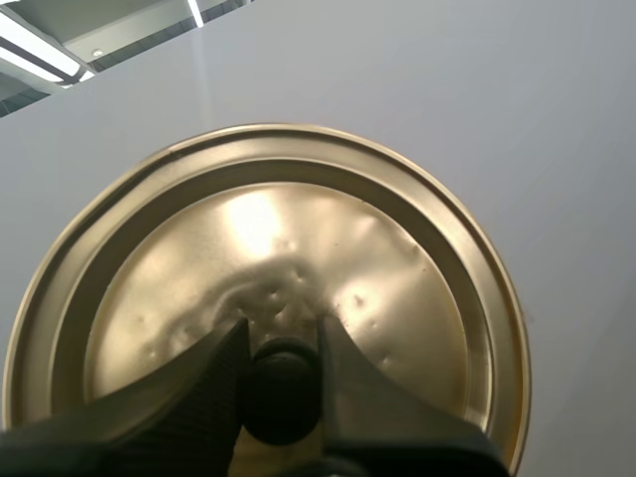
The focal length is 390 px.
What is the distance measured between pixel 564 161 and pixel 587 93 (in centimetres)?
6.9

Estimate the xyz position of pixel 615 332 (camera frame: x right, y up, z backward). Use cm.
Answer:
(32.6, -10.8, -42.9)

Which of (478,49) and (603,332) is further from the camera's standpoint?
(603,332)

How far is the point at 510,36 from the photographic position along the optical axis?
14.30 inches

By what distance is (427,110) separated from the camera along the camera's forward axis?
1.190 feet

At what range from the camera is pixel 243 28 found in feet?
1.16

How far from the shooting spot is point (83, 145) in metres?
0.37

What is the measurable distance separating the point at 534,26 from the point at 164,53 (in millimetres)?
360

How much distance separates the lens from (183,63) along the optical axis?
356mm

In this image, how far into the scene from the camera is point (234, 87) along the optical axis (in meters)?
0.36

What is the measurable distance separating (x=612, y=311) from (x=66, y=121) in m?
0.61

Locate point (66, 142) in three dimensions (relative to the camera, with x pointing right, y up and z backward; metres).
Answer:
(-0.250, 0.090, -0.369)

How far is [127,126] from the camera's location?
0.36 metres

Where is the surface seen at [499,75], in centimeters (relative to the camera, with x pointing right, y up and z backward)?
(16.6, 15.3, -36.4)

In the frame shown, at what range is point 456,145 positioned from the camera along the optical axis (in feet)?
1.19

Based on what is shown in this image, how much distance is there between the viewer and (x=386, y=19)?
35.8 centimetres

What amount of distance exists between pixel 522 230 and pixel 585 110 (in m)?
0.13

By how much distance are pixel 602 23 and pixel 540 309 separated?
0.948ft

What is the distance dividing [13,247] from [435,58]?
0.43 metres
